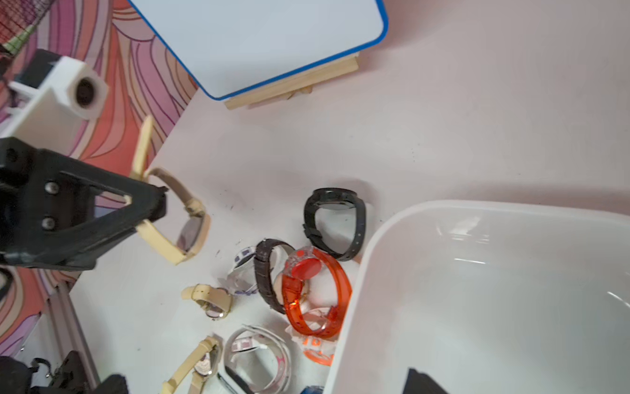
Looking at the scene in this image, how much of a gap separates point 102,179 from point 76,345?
42.8cm

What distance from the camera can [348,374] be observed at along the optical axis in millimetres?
217

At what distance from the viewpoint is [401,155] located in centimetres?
34.3

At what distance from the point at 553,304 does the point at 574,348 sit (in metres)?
0.026

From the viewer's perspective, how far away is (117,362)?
398 millimetres

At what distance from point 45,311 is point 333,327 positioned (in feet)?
2.073

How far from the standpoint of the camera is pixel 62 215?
18.4 cm

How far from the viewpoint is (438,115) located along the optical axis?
34.7 cm

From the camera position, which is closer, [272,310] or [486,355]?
[486,355]

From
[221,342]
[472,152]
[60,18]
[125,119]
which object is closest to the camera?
[472,152]

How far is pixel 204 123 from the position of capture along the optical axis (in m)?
0.583

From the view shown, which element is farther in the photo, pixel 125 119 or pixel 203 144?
pixel 125 119

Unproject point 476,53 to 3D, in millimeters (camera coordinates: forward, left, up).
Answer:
(362, -163, 138)

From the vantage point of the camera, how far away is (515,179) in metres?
0.282

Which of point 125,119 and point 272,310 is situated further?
point 125,119

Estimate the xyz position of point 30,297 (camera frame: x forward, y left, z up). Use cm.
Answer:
(55.7, 57.7, -19.0)

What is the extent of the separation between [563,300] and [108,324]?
0.541 metres

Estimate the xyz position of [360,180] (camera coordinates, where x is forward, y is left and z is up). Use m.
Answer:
(0.353, -0.045, 0.016)

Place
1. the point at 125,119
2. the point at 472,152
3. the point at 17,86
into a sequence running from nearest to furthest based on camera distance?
the point at 17,86
the point at 472,152
the point at 125,119

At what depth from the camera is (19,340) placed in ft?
1.832

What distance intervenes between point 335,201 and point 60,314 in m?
0.569

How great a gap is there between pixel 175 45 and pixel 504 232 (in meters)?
0.450

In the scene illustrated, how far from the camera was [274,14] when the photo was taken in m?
0.372
